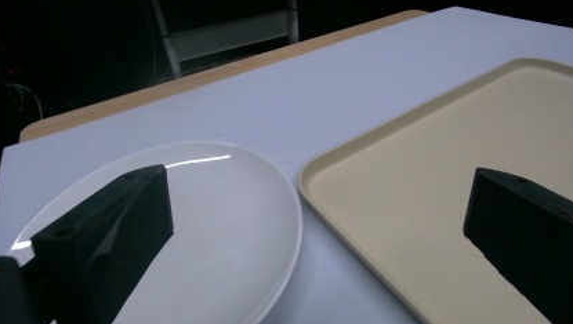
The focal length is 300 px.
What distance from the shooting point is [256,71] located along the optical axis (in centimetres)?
43.5

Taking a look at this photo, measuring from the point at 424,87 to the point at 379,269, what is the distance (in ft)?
0.889

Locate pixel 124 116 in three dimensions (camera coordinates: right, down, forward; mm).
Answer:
(-196, -55, 362)

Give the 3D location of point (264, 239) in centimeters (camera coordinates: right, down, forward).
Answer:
(-1.6, 5.6, 21.5)

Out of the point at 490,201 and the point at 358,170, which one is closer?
the point at 490,201

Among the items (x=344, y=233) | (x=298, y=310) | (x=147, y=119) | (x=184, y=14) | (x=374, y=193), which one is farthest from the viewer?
(x=184, y=14)

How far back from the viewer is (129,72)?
1484 mm

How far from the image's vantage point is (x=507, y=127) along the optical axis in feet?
0.963

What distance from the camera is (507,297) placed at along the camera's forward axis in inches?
6.78

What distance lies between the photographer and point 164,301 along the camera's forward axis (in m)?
0.183

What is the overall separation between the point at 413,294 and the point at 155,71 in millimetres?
1656

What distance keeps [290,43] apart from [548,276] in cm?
192.5

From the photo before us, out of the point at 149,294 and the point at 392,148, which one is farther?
the point at 392,148

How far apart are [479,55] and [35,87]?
5.871ft

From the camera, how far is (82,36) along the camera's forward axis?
132.1 cm

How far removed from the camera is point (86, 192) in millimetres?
252

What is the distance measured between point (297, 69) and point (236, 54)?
55.48 inches

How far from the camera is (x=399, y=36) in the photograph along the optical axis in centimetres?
50.9

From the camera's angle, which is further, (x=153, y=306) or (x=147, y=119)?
(x=147, y=119)

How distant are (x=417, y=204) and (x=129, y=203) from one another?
210 mm

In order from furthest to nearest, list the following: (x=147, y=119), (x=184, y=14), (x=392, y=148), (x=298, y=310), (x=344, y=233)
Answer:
(x=184, y=14), (x=147, y=119), (x=392, y=148), (x=344, y=233), (x=298, y=310)

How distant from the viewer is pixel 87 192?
254 millimetres

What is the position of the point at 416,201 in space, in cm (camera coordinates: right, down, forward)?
(10.0, 3.1, 23.0)
